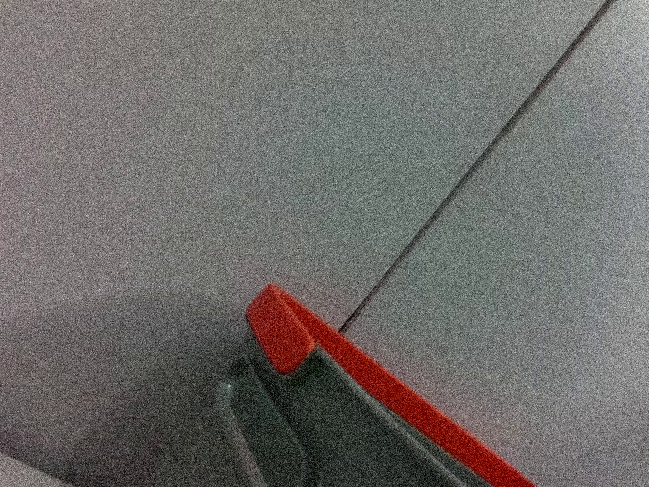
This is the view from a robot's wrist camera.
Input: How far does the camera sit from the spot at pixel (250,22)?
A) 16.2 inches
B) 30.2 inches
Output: A
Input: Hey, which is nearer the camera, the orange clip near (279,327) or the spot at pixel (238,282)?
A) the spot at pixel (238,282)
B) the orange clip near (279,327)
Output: B
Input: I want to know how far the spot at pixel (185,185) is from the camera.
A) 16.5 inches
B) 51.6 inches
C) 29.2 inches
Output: A
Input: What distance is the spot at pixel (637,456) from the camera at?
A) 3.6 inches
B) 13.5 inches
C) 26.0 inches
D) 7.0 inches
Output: C
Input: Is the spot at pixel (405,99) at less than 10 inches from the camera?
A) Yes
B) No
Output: B
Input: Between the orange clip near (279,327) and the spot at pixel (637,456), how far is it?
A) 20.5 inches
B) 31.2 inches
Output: A
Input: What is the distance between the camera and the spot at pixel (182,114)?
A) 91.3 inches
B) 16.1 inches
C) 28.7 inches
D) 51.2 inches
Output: B
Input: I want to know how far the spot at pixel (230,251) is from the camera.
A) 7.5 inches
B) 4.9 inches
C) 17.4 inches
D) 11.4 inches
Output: C
